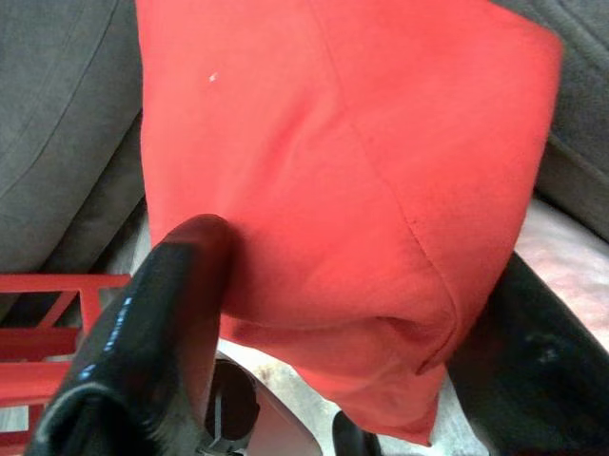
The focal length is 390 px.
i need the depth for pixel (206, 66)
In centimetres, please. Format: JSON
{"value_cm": 12.3}

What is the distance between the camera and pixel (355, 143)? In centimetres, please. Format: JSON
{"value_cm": 7.5}

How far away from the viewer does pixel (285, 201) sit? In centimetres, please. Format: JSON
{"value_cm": 8.5}

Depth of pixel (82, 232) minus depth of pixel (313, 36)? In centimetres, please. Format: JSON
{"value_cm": 79.6}

